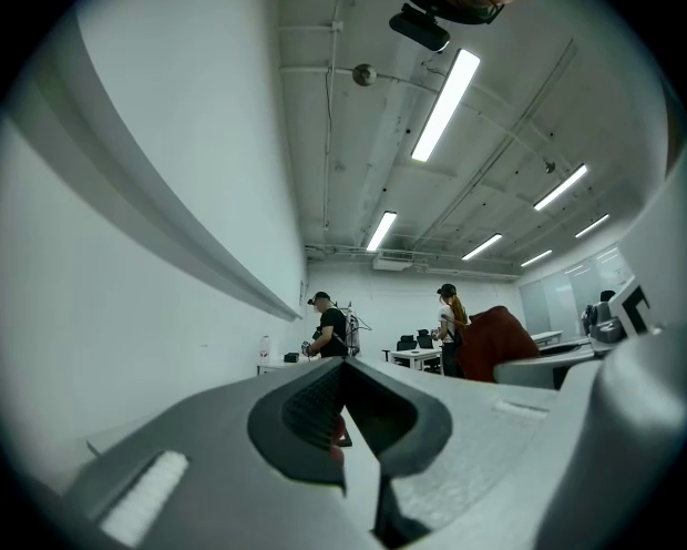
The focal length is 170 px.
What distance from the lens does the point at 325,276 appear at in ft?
14.218

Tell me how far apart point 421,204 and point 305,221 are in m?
2.267

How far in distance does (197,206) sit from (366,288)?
408.3 cm

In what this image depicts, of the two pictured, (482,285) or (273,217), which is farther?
(482,285)

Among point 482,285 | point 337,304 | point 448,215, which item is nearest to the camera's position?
point 448,215

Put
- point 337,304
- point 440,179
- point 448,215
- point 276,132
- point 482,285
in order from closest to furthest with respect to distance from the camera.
point 276,132 < point 440,179 < point 448,215 < point 337,304 < point 482,285

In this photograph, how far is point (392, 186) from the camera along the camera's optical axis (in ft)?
8.425

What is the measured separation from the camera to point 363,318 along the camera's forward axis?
13.461ft

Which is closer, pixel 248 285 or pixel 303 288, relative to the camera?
pixel 248 285

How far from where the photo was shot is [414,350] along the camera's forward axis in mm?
2802

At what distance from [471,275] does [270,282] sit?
617.8 centimetres

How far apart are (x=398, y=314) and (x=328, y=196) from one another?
10.856ft

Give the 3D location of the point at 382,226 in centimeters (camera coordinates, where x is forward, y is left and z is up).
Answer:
(270.3, -65.8, 80.7)

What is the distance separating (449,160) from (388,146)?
105.1 cm

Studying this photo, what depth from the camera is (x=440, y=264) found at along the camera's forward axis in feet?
15.155

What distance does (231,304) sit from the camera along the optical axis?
1.067 metres

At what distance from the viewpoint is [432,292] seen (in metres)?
4.602

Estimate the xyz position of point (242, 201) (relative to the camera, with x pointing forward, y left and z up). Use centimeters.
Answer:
(88.2, 61.8, 45.1)

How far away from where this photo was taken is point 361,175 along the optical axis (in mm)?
2321

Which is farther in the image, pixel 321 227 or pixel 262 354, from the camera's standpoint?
pixel 321 227

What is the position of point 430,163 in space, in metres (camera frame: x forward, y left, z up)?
(2.094, -1.317, 1.682)

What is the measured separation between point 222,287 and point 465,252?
6031 millimetres

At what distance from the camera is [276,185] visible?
1.489m
